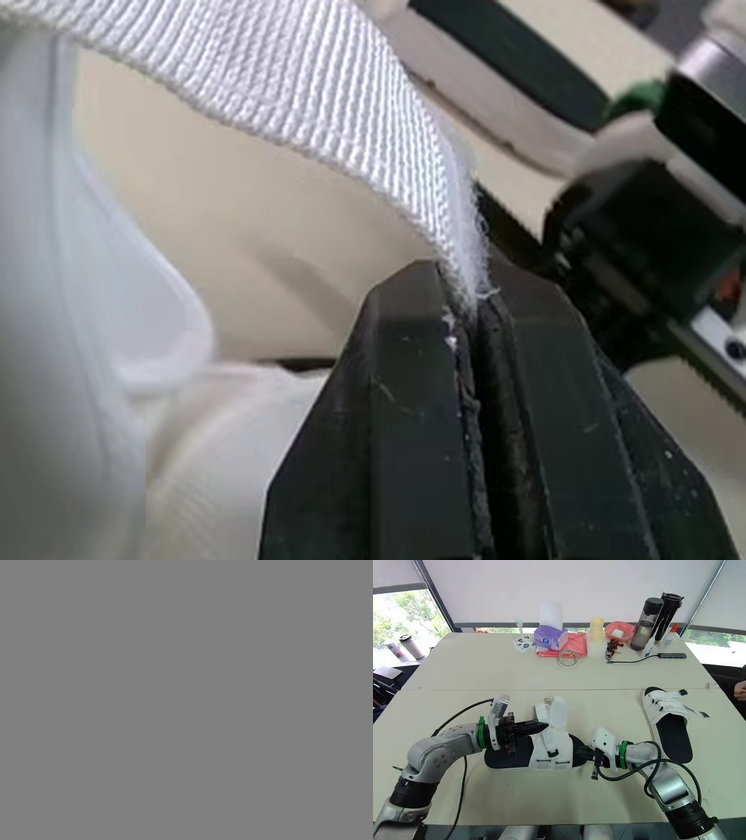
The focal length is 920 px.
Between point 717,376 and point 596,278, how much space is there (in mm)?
36

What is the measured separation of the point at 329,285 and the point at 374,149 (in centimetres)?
19.3

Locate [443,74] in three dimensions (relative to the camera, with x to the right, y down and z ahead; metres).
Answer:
(0.030, -0.089, 0.393)

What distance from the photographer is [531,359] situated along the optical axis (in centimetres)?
7.3

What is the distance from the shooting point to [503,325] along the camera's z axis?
0.078m

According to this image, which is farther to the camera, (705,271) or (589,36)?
(589,36)

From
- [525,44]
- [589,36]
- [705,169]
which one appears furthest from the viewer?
[589,36]

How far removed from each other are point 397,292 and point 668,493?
2.9 centimetres

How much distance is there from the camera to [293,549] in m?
0.062

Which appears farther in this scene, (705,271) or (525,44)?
(525,44)

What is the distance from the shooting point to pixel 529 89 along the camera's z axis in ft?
1.276

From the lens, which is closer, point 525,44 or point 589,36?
point 525,44

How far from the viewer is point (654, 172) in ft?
0.735

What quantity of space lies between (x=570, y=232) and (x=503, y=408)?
15.6 cm

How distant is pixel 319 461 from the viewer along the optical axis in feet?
0.217

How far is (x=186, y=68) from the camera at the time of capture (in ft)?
0.235

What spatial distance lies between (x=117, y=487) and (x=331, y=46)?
6.1 cm

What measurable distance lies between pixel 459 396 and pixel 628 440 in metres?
0.013

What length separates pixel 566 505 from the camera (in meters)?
0.062

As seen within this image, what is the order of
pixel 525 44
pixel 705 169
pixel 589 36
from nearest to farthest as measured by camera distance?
pixel 705 169
pixel 525 44
pixel 589 36

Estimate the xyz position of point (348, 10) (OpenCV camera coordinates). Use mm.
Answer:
(-3, -27, 90)

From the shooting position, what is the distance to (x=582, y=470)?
0.210 ft

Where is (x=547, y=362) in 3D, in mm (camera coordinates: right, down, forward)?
(14, 6, 73)
